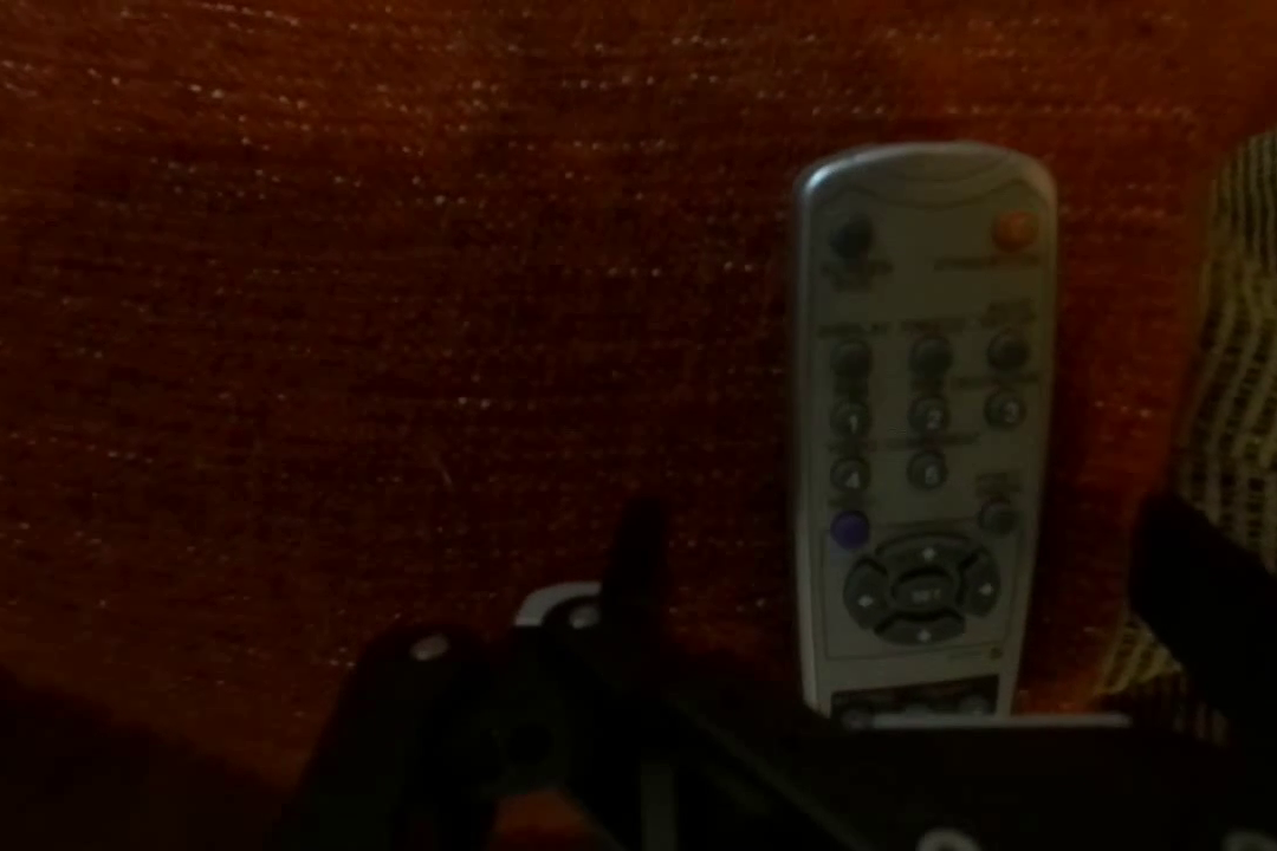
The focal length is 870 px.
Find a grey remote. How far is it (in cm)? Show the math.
Position in the image: (927, 216)
Endpoints: (795, 434), (1048, 434)
Size in pixels = 1048 - 795 = 253 px
Actual size ≈ 4.6 cm
Distance = focal length * actual size / size in pixels = 870 * 4.6 / 253 = 15.8 cm
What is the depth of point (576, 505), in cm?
17.0
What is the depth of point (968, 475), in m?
0.156
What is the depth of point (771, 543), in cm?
16.9
